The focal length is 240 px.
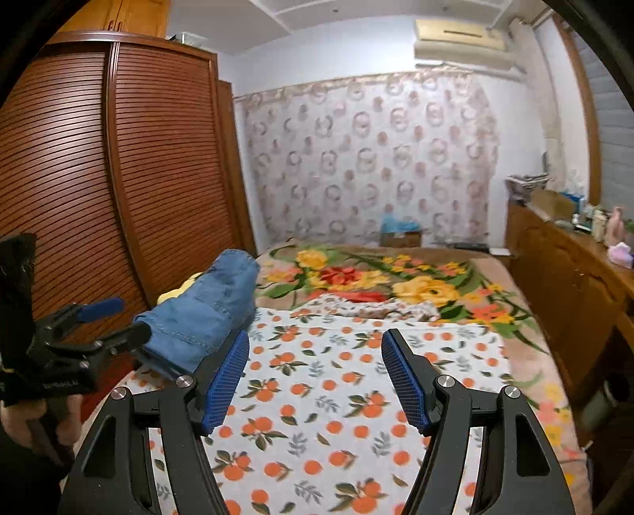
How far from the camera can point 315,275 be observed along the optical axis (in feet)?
3.82

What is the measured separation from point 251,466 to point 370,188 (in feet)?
6.89

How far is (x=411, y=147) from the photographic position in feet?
5.72

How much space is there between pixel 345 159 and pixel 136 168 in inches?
65.59

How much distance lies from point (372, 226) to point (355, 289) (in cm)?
123.7

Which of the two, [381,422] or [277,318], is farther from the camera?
[277,318]

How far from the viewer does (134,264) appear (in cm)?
74.9

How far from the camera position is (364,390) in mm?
275

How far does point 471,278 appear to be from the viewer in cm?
100.9

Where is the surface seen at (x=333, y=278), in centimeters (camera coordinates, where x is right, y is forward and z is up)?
(10.2, 113.4, -1.8)

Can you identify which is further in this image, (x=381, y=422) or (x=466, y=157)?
(x=466, y=157)

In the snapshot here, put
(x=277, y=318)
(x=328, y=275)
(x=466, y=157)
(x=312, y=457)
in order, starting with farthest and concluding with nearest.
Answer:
1. (x=466, y=157)
2. (x=328, y=275)
3. (x=277, y=318)
4. (x=312, y=457)

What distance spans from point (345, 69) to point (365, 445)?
7.899ft

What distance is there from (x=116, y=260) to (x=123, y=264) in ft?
0.12

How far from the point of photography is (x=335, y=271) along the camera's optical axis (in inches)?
46.98

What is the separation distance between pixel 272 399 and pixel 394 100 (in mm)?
2216

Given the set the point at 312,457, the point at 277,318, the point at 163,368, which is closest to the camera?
the point at 312,457

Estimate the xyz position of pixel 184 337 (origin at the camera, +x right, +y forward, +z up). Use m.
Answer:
(-0.192, 0.334, -0.096)

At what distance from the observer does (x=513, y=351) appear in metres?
0.54

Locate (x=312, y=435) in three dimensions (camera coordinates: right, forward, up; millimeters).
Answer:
(2, 226, -173)

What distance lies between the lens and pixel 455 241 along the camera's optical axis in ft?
6.29

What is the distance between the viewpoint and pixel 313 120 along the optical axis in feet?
6.11

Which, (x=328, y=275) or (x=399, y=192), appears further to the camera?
(x=399, y=192)
